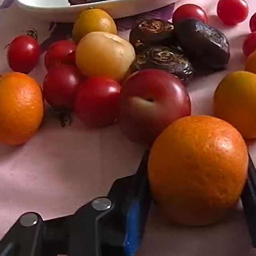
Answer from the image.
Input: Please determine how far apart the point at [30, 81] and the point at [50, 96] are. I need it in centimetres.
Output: Roughly 1.6cm
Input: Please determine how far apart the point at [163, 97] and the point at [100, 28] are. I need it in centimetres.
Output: Roughly 9.8cm
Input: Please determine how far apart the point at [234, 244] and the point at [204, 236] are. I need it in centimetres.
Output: Roughly 1.4cm
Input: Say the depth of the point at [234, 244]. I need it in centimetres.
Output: Roughly 9.2cm
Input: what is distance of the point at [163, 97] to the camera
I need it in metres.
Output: Roughly 0.118m
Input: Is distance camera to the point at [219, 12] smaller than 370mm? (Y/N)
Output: Y
